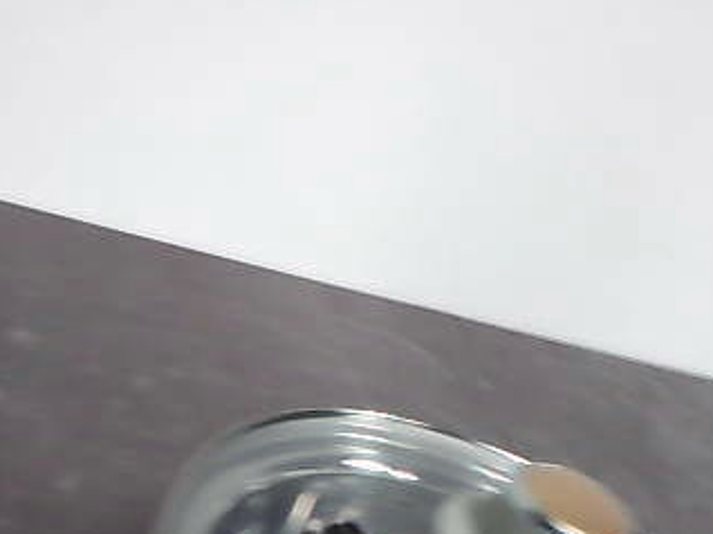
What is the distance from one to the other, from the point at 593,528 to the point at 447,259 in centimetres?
59.1

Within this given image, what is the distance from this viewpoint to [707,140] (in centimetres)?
89.9

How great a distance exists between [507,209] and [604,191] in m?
0.088

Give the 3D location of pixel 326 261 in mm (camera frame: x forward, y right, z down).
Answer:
(860, -26, -5)

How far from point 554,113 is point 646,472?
11.72 inches

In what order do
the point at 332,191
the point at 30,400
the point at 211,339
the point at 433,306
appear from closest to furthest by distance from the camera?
1. the point at 30,400
2. the point at 211,339
3. the point at 332,191
4. the point at 433,306

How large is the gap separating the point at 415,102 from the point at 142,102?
21.1cm

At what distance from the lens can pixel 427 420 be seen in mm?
725

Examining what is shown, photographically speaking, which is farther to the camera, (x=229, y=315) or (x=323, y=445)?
(x=229, y=315)

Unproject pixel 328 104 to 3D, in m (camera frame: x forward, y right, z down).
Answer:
(0.795, -0.022, -0.124)

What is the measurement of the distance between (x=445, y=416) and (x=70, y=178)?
332 millimetres

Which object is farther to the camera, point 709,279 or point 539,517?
point 709,279

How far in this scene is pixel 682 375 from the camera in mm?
1013

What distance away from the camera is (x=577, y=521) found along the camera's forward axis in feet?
0.998

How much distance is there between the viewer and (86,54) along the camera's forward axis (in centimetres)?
72.9

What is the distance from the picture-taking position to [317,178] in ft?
2.700

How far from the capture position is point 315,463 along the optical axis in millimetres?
403

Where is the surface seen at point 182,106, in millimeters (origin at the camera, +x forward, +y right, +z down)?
(769, -130, -119)

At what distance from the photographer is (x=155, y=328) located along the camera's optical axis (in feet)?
2.248

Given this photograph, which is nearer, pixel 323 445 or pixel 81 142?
pixel 323 445

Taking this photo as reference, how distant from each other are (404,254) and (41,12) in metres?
0.347

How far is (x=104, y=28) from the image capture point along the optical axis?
0.724m

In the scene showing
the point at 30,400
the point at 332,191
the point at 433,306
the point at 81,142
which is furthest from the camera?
the point at 433,306
